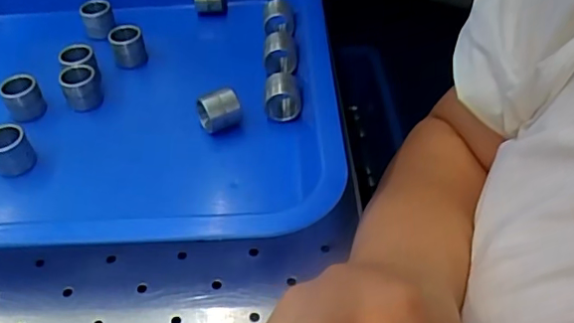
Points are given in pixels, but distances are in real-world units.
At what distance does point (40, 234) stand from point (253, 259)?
4.39 inches

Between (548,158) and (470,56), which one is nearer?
(548,158)

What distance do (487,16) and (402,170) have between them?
3.83 inches

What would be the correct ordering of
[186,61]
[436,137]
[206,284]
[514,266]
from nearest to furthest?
[514,266] → [206,284] → [436,137] → [186,61]

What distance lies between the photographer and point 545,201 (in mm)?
230

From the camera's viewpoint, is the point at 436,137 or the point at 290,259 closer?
the point at 290,259

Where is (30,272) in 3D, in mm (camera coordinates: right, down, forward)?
(-142, 62, 302)

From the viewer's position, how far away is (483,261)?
0.246 metres

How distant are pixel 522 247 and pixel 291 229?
0.343 feet

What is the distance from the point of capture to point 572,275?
0.207 meters

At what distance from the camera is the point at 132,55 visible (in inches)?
16.53

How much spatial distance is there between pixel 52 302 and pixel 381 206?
183 mm

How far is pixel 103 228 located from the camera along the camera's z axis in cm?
27.6

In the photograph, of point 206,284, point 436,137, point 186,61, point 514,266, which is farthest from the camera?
point 186,61

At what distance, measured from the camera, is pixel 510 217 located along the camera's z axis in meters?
0.244

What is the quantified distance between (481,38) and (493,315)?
0.149 metres

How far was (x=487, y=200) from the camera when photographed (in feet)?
0.870

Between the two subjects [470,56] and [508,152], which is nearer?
[508,152]

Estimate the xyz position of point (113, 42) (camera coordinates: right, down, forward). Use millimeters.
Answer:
(-130, -90, 417)

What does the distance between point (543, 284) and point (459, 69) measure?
0.445 feet

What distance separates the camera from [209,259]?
12.01 inches

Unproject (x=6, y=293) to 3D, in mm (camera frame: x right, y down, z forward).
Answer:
(-151, 71, 292)

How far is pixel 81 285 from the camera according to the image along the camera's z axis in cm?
29.6
